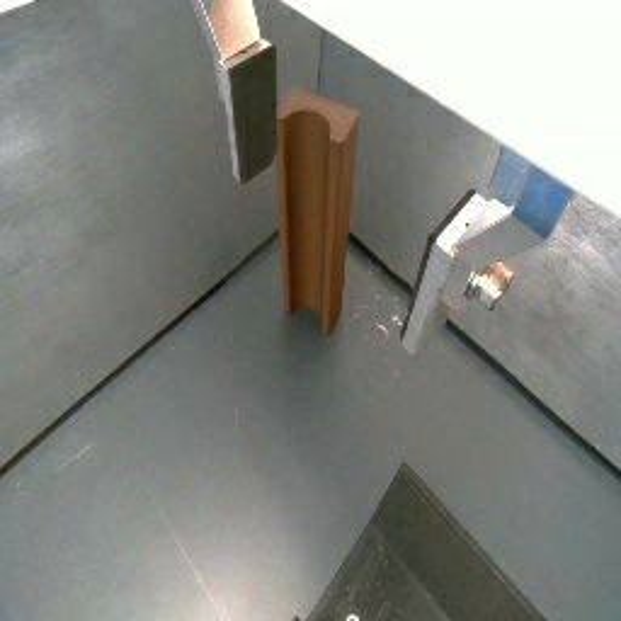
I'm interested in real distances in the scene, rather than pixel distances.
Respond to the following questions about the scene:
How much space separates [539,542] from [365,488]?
123mm

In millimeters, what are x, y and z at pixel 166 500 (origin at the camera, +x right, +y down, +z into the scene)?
(-100, 103, 275)

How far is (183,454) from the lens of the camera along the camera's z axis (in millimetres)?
291

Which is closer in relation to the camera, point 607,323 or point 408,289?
point 607,323

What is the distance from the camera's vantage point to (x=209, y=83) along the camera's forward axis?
348 mm

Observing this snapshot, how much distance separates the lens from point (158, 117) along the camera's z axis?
1.070ft

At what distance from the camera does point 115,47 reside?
308 mm

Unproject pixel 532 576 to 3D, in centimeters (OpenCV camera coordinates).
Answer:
(15.4, 13.3, 25.3)

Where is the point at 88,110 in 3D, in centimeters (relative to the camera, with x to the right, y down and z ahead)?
(-17.1, -12.1, 29.9)

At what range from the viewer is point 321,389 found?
31.7cm

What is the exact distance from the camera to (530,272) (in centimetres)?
30.5

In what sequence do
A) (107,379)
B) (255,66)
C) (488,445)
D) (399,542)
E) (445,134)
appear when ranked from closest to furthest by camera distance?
(255,66)
(399,542)
(488,445)
(107,379)
(445,134)

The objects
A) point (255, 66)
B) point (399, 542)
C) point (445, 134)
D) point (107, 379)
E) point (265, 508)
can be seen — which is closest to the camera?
point (255, 66)

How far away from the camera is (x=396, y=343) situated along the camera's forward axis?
33.8cm

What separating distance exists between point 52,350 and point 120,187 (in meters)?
0.110

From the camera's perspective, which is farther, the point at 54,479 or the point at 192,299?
the point at 192,299

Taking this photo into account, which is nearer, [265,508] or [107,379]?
[265,508]

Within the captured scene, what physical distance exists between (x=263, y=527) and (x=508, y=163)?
0.239m

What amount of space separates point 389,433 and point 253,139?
0.219m

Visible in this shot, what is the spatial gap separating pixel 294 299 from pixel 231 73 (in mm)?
234

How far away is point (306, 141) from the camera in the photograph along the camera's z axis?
0.250 meters

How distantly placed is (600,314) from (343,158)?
0.217m

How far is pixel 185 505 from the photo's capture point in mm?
274
